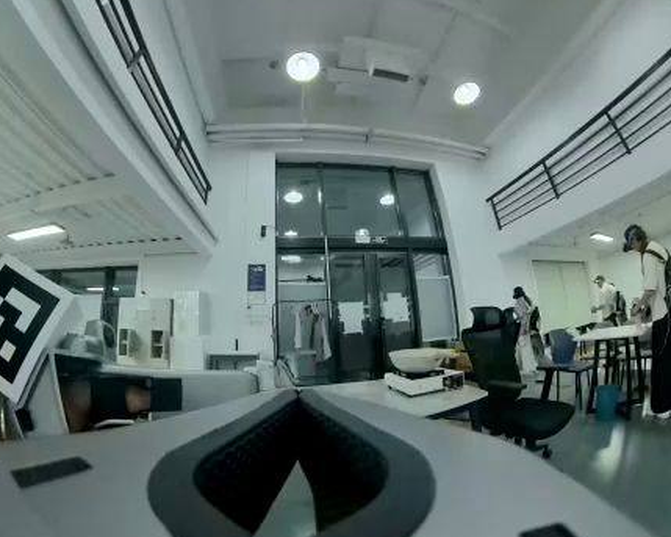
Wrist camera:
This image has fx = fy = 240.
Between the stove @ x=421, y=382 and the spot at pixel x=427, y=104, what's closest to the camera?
The stove @ x=421, y=382
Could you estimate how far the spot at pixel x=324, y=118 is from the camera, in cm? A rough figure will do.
Around 454 centimetres
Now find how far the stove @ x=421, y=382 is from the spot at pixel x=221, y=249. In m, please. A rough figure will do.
Around 3.50 metres
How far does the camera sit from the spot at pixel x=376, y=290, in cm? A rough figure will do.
Around 422 centimetres
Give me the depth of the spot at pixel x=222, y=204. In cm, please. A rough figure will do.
Around 378 centimetres
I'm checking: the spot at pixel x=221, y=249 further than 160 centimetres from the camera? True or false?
True
